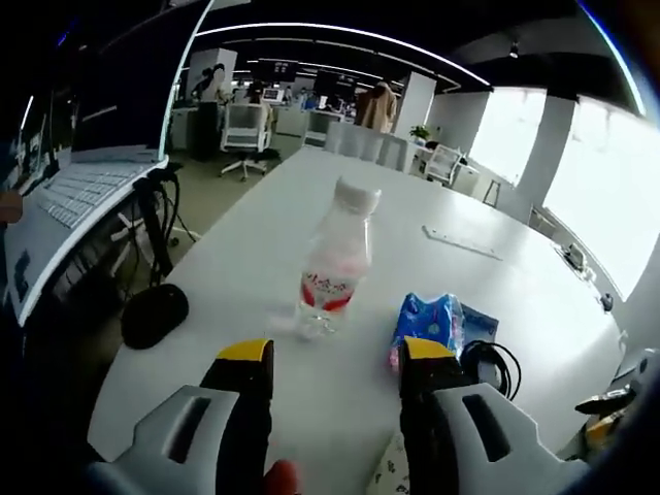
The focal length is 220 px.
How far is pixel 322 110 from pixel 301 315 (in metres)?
2.87

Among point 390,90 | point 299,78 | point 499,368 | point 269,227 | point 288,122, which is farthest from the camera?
point 288,122

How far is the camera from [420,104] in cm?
470.2

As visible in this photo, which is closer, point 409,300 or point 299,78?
point 409,300

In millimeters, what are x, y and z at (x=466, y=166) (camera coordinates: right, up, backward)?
(2076, 1264, -2869)

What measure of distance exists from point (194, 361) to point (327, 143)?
42.43 inches

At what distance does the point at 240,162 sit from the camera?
2328mm

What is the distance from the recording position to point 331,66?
394.7cm

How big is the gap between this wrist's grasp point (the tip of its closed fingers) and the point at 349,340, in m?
0.13

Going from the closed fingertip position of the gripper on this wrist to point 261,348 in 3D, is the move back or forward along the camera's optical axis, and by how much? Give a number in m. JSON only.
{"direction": "back", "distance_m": 0.032}

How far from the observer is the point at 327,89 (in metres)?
2.67

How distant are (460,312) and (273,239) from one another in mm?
315

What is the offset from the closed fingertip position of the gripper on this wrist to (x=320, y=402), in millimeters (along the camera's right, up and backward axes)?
(-13, -101, -46)

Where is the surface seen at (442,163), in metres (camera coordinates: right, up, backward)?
(1.648, 1.275, -2.924)

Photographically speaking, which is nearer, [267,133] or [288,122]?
[267,133]

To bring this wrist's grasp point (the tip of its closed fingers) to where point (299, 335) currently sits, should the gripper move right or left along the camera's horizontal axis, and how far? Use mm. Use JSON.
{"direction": "left", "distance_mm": 39}

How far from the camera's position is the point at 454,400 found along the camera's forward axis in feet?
0.16

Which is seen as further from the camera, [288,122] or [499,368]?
[288,122]

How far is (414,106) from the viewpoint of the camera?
15.635ft

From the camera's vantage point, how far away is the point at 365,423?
0.521 ft

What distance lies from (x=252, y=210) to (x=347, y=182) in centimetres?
32.3

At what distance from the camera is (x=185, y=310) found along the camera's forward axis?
0.20m

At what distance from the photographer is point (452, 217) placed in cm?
66.1

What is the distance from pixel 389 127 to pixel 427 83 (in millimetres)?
3813

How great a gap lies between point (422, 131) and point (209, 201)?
339.8cm

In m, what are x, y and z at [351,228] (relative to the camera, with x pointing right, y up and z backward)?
(0.010, 0.012, -0.153)

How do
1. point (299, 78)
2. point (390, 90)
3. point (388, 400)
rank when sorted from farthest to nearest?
point (299, 78)
point (390, 90)
point (388, 400)
